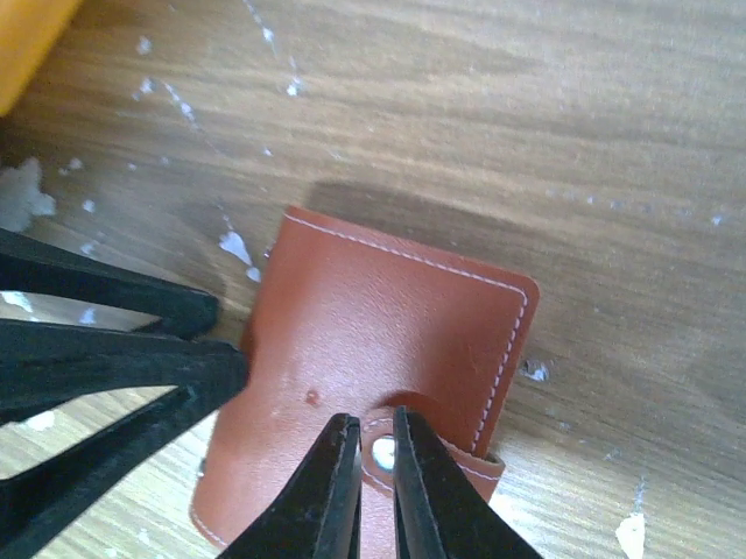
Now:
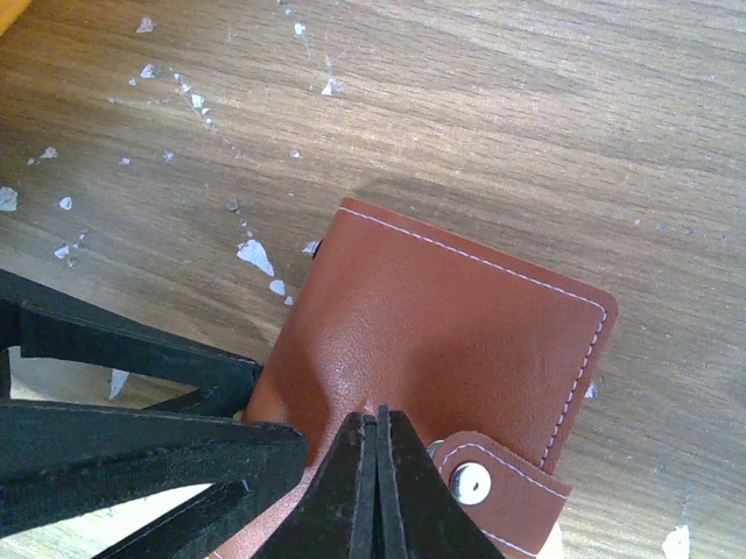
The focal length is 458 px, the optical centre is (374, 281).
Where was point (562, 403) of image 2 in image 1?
[489, 388]
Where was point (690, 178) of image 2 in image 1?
[647, 152]
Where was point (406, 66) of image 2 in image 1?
[361, 61]
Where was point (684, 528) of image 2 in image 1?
[639, 515]
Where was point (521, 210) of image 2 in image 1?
[471, 193]
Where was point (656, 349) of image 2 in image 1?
[610, 332]
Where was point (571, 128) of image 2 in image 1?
[521, 108]
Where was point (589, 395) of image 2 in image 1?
[539, 377]
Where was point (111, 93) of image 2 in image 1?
[119, 108]
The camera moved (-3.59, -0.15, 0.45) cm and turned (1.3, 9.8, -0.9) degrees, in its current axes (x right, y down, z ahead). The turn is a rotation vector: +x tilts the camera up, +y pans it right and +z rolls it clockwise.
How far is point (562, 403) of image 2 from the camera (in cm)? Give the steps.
Match in image 1: (489, 388)
Lens distortion: small
Corrected for the turn = (489, 388) rotated by (-1.3, -9.8, 0.9) degrees = (407, 397)
Shift in x = 407 − 562 = -155 px
Pixels from centre = 407 − 374 = 33 px
Depth = (focal length × move right − pixels from centre × move ahead) ÷ shift = (458 × (-3.59) − 33 × 0.45) ÷ (-155) = (-1644.22 − 14.85) ÷ (-155) = -1659.07 ÷ (-155) = 10.7 cm
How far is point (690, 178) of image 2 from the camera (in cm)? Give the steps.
Match in image 1: (647, 152)
Lens distortion: small
Corrected for the turn = (647, 152) rotated by (-1.3, -9.8, 0.9) degrees = (550, 176)
Shift in x = 550 − 690 = -140 px
Pixels from centre = 550 − 374 = 176 px
Depth = (focal length × move right − pixels from centre × move ahead) ÷ shift = (458 × (-3.59) − 176 × 0.45) ÷ (-140) = (-1644.22 − 79.2) ÷ (-140) = -1723.42 ÷ (-140) = 12.3 cm
